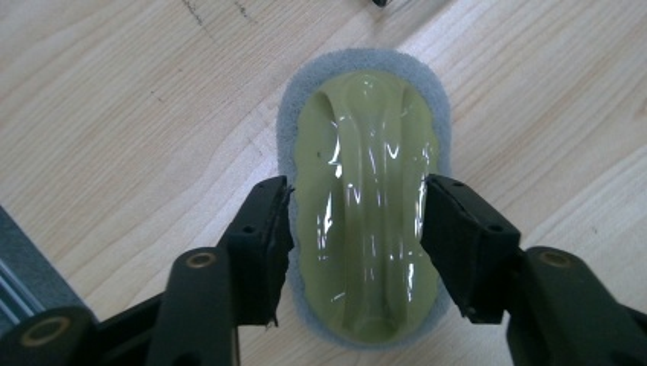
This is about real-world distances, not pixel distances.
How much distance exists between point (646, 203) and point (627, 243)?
2.1 cm

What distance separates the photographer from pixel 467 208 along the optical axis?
0.08m

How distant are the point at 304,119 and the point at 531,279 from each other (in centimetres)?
10.3

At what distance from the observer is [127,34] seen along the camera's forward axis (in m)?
0.17

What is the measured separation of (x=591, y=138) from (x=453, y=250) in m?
0.13

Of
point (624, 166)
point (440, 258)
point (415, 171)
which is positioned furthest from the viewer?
point (624, 166)

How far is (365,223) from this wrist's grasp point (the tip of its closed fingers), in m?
0.02

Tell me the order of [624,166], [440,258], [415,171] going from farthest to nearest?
[624,166], [415,171], [440,258]

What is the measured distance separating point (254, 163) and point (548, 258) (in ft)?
0.44

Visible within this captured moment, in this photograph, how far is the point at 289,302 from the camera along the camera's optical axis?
0.17m

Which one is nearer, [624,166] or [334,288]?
[334,288]

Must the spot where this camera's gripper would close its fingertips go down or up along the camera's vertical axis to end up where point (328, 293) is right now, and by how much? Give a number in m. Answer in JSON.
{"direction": "down", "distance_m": 0.039}

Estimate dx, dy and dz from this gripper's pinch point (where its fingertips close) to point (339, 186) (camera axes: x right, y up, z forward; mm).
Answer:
(-4, 5, 18)

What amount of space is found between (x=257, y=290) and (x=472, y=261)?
4.9 cm

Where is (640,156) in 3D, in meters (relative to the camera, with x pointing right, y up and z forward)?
(0.155, 0.013, 0.160)

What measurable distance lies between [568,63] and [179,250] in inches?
8.64

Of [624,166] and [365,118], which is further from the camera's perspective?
[624,166]

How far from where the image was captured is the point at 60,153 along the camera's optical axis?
0.18 meters

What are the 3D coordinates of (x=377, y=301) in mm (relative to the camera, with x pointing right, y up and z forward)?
(22, -46, 128)

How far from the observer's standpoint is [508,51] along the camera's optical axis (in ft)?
0.53

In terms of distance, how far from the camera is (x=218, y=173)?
0.17 metres

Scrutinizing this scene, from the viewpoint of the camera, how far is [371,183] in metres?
0.13

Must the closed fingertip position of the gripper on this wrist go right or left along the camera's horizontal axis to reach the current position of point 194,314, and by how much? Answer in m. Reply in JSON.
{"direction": "left", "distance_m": 0.032}

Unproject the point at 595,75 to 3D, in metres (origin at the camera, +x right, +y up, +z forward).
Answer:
(0.134, 0.052, 0.161)

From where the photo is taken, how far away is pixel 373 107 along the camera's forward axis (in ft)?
0.42

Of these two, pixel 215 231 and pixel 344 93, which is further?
pixel 215 231

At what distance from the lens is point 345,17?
0.17 meters
